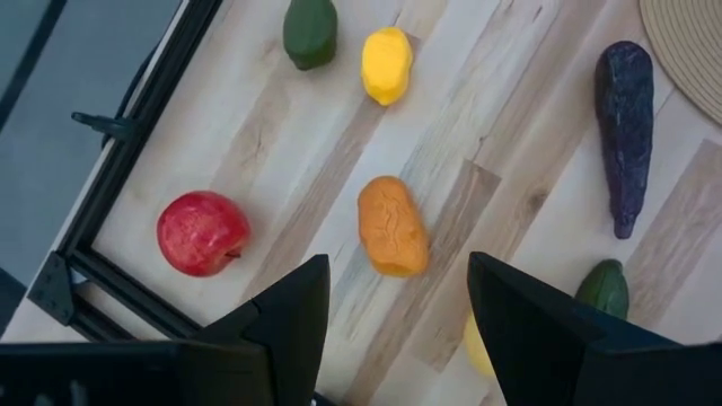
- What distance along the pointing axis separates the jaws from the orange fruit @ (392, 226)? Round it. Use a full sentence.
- Moving straight along its axis, the tool tip reaches the level of the orange fruit @ (392, 226) after 19 cm.
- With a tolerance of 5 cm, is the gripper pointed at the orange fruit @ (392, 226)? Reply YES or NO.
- NO
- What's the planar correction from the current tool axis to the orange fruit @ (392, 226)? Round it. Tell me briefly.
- Go 1 cm right and 7 cm down.
